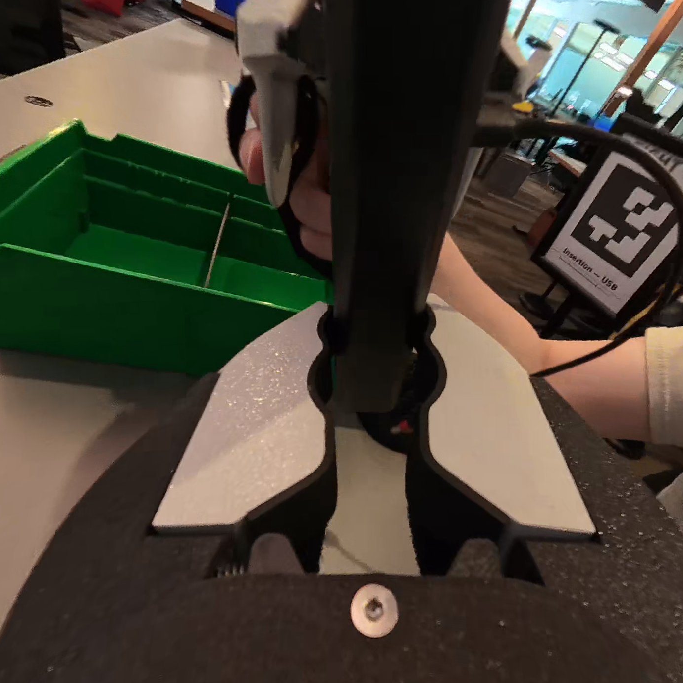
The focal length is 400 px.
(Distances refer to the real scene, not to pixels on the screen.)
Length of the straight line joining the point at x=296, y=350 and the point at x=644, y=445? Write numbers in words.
Two thousand three hundred eighty millimetres
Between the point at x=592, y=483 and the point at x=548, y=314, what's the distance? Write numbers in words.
Two thousand five hundred sixty-eight millimetres
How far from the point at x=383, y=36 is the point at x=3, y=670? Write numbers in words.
Ninety-three millimetres
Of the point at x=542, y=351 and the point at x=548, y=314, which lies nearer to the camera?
The point at x=542, y=351
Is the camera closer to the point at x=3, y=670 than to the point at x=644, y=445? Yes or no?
Yes
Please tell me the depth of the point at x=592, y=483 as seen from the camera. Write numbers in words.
Sixty-six millimetres
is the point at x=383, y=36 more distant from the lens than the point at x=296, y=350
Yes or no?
No
